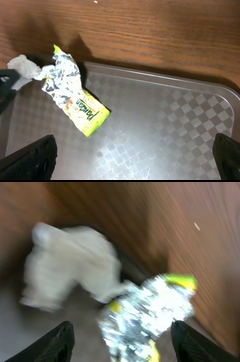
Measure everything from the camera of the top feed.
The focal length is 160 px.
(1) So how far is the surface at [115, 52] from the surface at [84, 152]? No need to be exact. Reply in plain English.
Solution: roughly 18 cm
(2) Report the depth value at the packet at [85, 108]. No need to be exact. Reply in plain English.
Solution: 28 cm or so.
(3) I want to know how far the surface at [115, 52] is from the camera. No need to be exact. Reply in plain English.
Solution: Around 28 cm.
